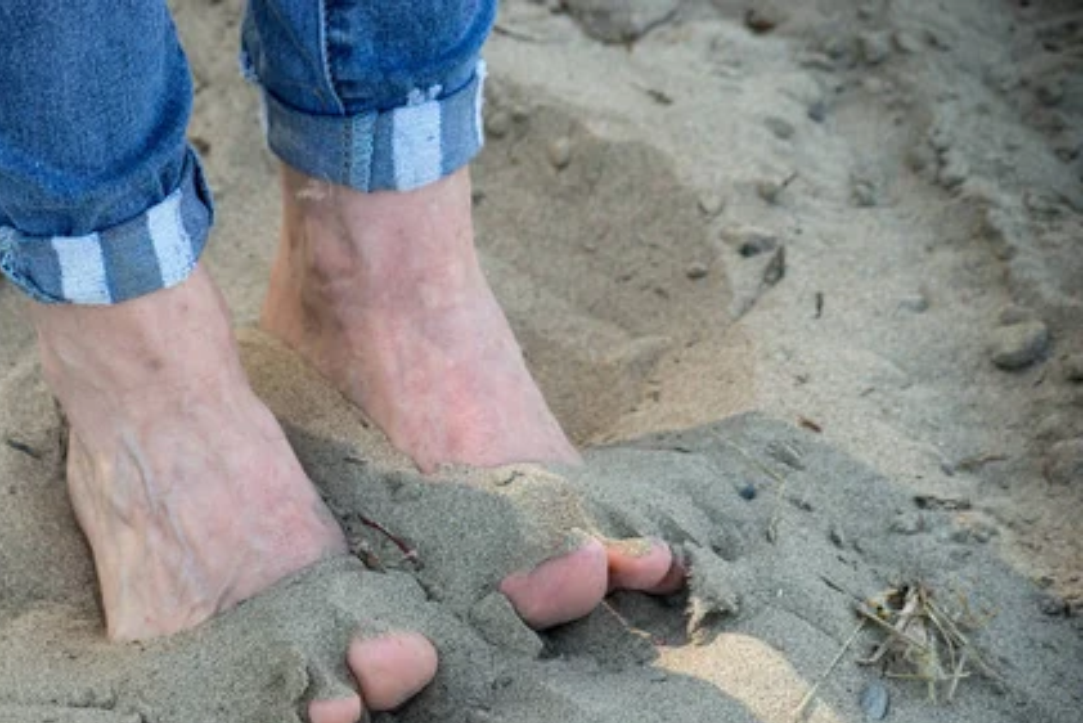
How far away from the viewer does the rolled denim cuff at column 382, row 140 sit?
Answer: 997 mm
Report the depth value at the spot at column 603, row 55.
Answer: 1372 mm
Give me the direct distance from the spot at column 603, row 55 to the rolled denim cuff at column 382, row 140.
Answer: 418 mm
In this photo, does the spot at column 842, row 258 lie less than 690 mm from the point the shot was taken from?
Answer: No
